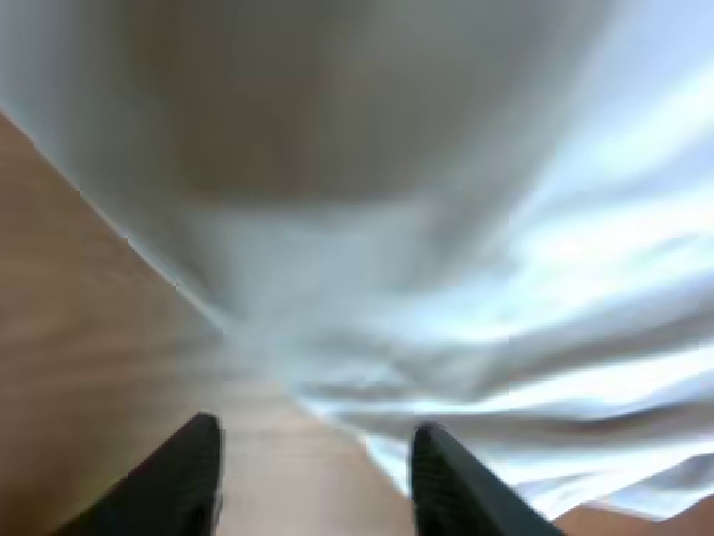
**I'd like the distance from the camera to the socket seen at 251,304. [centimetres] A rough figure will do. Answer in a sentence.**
I'd need a view that shows the socket, and this one doesn't.

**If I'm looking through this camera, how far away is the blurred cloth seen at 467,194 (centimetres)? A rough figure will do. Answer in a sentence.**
The distance between the lens and the blurred cloth seen at 467,194 is 15 cm.

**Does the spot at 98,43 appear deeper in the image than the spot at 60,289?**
no

